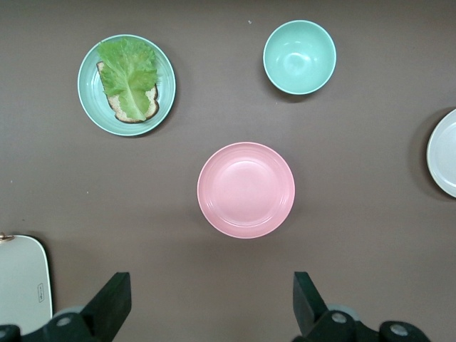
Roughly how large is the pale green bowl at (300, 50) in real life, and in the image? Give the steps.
Physical size ≈ 13.8 cm
Edges: (299, 20), (299, 94)
Apparent size = 94 - 20 = 74 px
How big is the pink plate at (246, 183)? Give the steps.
Physical size ≈ 19.8 cm
Edges: (211, 224), (280, 156)
Apparent size = √((280 - 211)² + (224 - 156)²) = 97 px
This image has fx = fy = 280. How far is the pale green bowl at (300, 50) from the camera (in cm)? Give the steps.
Distance = focal length · physical size / apparent size = 280 · 13.8 / 74 = 52.2 cm
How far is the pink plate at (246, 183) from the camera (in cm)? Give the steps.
Distance = focal length · physical size / apparent size = 280 · 19.8 / 97 = 57.2 cm
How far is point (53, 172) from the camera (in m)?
0.60
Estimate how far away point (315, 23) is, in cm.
55.5
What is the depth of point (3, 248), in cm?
57.3
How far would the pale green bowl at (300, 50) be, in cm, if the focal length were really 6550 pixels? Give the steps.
Distance = focal length · physical size / apparent size = 6550 · 13.8 / 74 = 1221.5 cm
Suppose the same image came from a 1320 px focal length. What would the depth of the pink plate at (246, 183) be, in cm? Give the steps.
Distance = focal length · physical size / apparent size = 1320 · 19.8 / 97 = 269.4 cm
